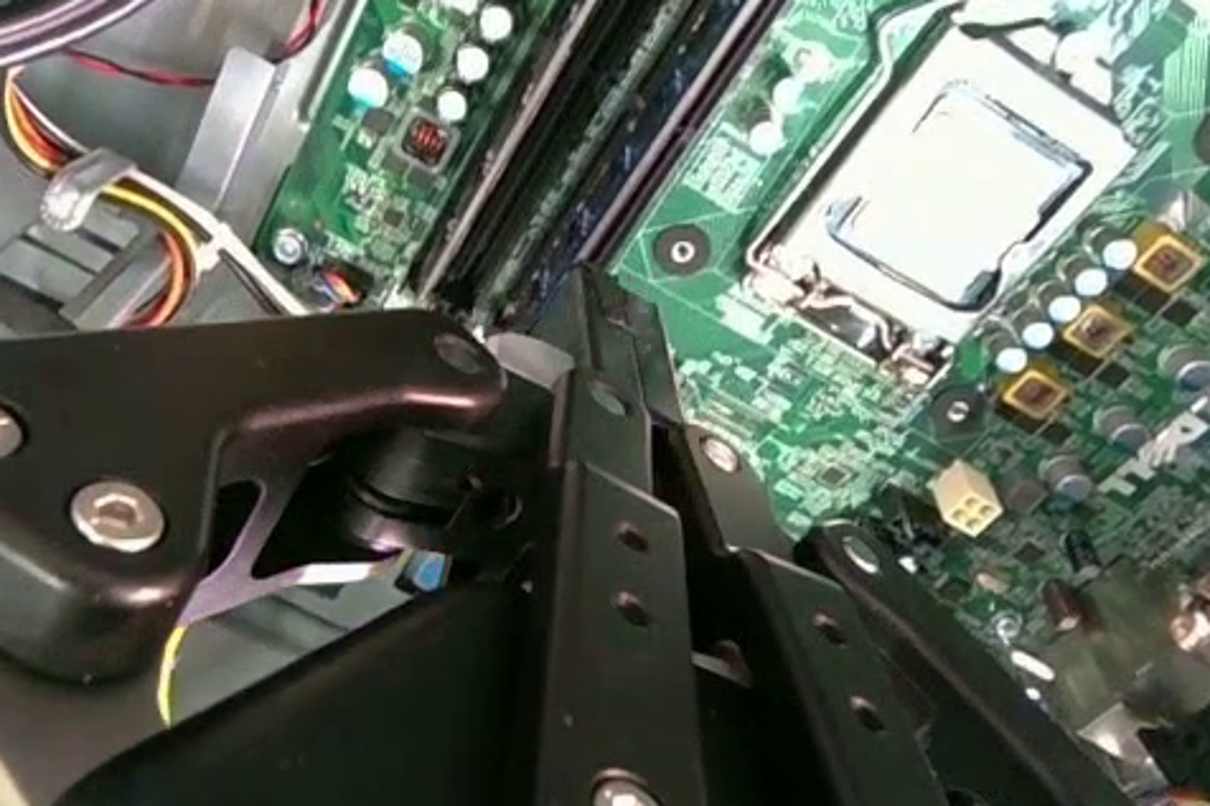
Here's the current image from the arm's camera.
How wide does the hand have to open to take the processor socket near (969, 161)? From the image, the width of the processor socket near (969, 161) is estimated at 6.5 centimetres.
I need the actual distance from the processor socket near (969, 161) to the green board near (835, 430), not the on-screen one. Going straight from the processor socket near (969, 161) to the green board near (835, 430) covers 6.9 centimetres.
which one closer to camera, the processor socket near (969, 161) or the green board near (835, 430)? When the processor socket near (969, 161) and the green board near (835, 430) are compared by distance to the camera, the closer is the processor socket.
